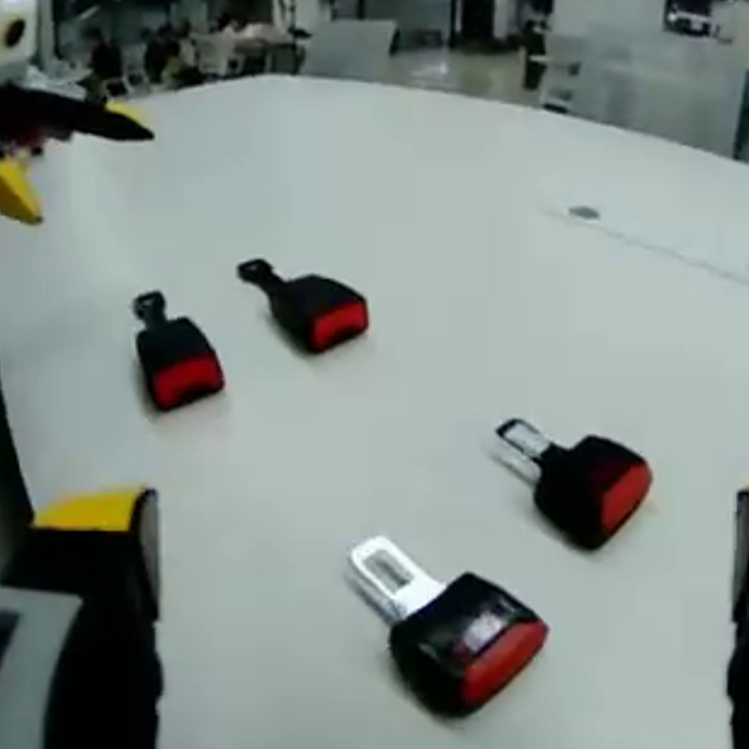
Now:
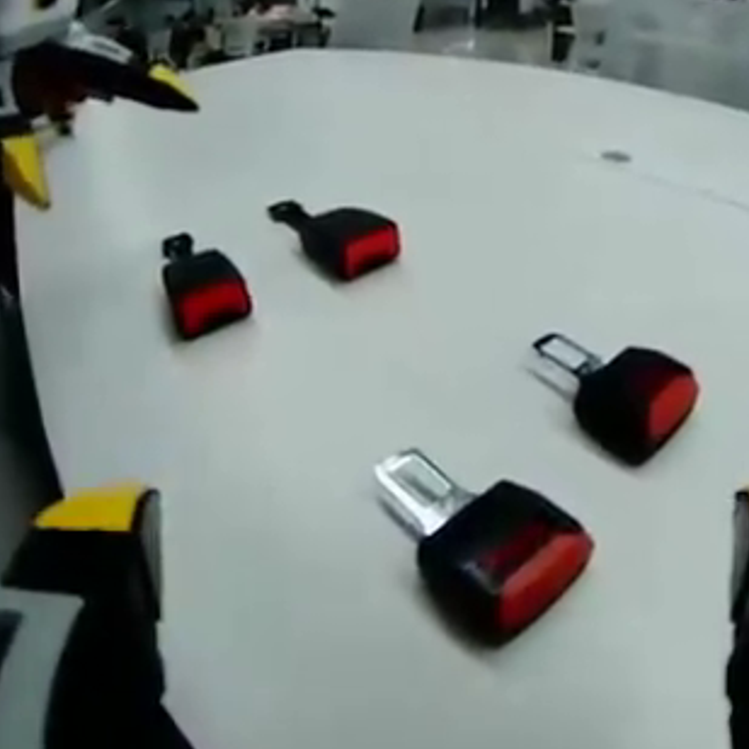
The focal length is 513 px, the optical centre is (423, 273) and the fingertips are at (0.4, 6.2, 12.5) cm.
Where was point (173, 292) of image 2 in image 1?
[147, 360]
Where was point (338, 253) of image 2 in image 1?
[307, 324]
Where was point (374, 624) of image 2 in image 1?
[349, 698]
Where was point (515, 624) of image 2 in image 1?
[477, 699]
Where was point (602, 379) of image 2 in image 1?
[561, 468]
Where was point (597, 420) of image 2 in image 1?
[555, 507]
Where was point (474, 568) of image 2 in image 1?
[441, 651]
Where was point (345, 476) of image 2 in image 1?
[320, 559]
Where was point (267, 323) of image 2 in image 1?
[239, 397]
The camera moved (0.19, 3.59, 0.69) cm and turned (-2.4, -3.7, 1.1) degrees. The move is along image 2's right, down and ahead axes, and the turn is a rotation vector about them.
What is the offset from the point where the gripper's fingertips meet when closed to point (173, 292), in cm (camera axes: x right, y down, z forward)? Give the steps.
Match in image 1: (147, 360)
Lens distortion: too large to triangulate
Depth ≈ 28.1 cm
Right of the camera ≈ -15.0 cm
Down from the camera ≈ 1.1 cm
From the fingertips = (right, down, depth) - fingertips = (-15.0, 1.1, 28.1) - (0.4, 6.2, 12.5) = (-15.4, -5.1, 15.6) cm
Would the fingertips close on that exact spot? no
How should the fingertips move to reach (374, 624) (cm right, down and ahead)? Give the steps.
Match in image 1: (349, 698)
Lens distortion: too large to triangulate
Depth ≈ 14.6 cm
Right of the camera ≈ -1.7 cm
Down from the camera ≈ 12.1 cm
From the fingertips = (right, down, depth) - fingertips = (-1.7, 12.1, 14.6) - (0.4, 6.2, 12.5) = (-2.1, 5.9, 2.1) cm
Would the fingertips close on that exact spot? no
